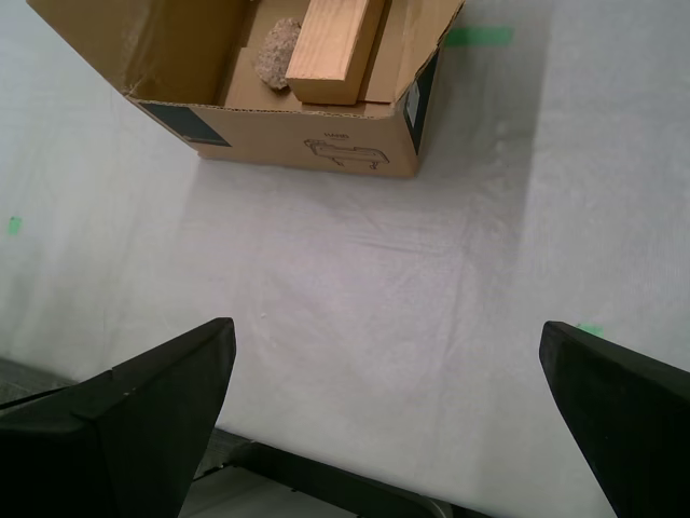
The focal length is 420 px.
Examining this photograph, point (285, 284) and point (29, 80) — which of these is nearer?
point (285, 284)

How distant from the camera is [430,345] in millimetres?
321

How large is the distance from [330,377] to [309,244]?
0.116 metres

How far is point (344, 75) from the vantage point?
344 millimetres

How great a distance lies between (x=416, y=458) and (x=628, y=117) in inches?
11.97

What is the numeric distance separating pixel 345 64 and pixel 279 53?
0.283ft

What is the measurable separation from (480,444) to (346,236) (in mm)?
192

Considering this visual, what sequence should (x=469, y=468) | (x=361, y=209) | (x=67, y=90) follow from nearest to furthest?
(x=469, y=468) → (x=361, y=209) → (x=67, y=90)

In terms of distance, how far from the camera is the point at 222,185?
16.43 inches

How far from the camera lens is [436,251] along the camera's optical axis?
1.110ft

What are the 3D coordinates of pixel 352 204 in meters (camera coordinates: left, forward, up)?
(0.000, 0.371, 0.050)

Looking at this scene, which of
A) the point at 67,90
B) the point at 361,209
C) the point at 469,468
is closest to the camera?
the point at 469,468

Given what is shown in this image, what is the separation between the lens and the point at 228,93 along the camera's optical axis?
0.431 meters

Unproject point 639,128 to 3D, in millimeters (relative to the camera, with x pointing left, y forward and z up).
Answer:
(-218, 313, 100)

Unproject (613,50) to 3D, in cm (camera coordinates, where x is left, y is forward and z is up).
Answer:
(-20.9, 32.9, 16.8)

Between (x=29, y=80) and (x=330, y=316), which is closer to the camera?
(x=330, y=316)

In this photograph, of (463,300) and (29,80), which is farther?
(29,80)

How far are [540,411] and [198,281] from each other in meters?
0.309

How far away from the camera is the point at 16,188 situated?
1.624 feet

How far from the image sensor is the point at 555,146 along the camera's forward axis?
1.077 feet

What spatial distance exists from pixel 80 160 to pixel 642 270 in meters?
0.562

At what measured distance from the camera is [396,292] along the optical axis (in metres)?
0.341

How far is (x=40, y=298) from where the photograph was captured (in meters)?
0.445
